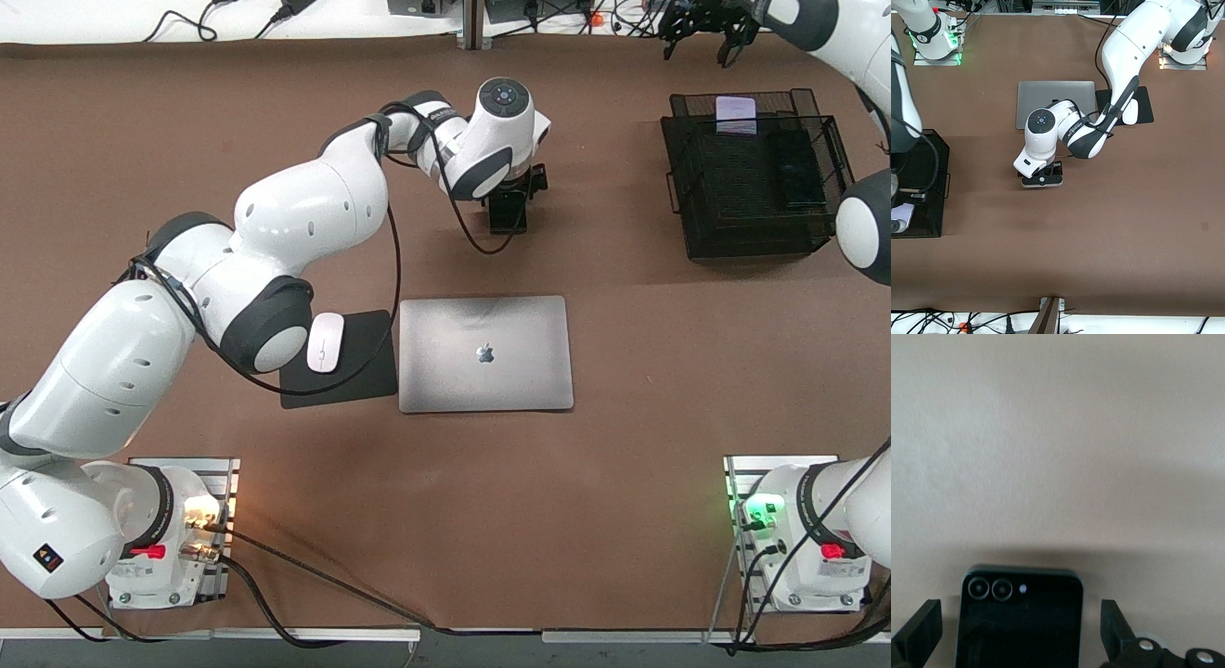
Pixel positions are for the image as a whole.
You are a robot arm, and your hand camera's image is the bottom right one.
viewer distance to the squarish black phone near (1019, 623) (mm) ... 148
